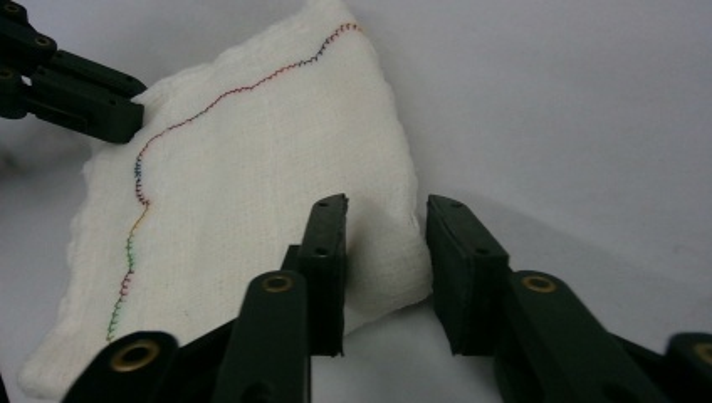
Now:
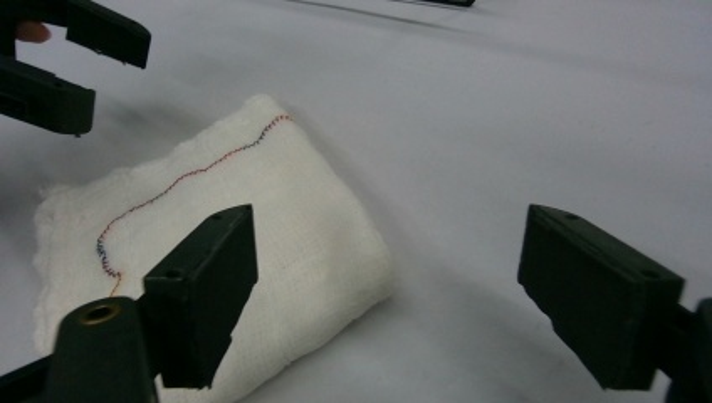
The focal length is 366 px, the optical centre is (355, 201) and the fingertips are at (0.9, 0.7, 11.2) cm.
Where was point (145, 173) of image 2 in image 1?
[187, 85]
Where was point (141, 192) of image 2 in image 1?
[182, 108]
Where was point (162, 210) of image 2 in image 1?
[198, 134]
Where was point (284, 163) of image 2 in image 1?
[341, 93]
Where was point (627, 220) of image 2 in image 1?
out of view
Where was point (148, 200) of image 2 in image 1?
[187, 119]
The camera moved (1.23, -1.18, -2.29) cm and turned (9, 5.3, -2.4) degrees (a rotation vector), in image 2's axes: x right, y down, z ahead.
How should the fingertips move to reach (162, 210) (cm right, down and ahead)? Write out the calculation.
Same point in image 1: (198, 134)
Lens distortion: small
Corrected for the turn = (198, 134) rotated by (-9, -5.3, 2.4) degrees = (161, 183)
Shift in y = 183 − 210 = -27 px
Pixels from centre = 183 − 201 = -18 px
Depth = (focal length × move down − pixels from centre × move ahead) ÷ shift = (366 × (-1.18) − (-18) × (-2.29)) ÷ (-27) = (-431.88 − 41.22) ÷ (-27) = -473.1 ÷ (-27) = 17.5 cm
Right of the camera = (x − centre x) × depth ÷ focal length = (162 − 355) × 17.5 ÷ 366 = -9.2 cm
Down from the camera = (y − centre y) × depth ÷ focal length = (210 − 201) × 17.5 ÷ 366 = 0.4 cm
From the fingertips = (right, down, depth) − fingertips = (-9.2, 0.4, 17.5) − (0.9, 0.7, 11.2) = (-10.1, -0.3, 6.3) cm
Between the fingers? no
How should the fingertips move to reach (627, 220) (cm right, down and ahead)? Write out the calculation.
Same point in image 1: out of view, so can't triangulate
Depth ≈ 13.3 cm
Right of the camera = (x − centre x) × depth ÷ focal length = (627 − 355) × 13.3 ÷ 366 = 9.9 cm
Down from the camera = (y − centre y) × depth ÷ focal length = (220 − 201) × 13.3 ÷ 366 = 0.7 cm
From the fingertips = (right, down, depth) − fingertips = (9.9, 0.7, 13.3) − (0.9, 0.7, 11.2) = (9.0, 0.0, 2.1) cm
Between the fingers? no
